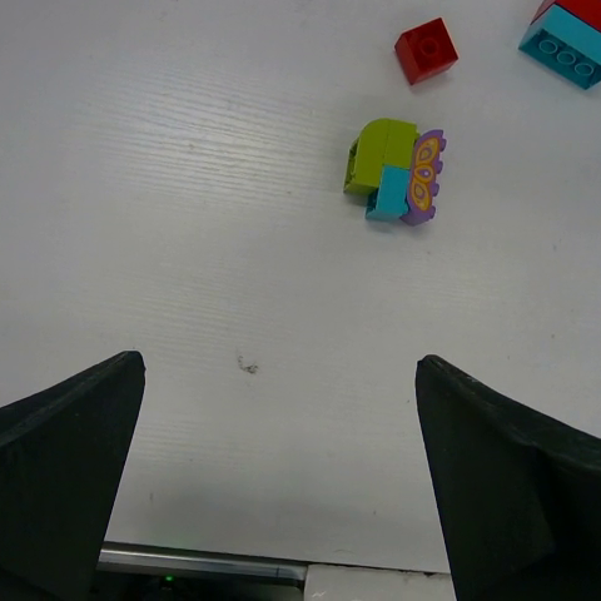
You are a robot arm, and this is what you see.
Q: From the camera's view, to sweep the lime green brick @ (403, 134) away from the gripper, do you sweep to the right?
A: yes
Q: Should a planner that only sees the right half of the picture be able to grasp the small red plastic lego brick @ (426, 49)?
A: yes
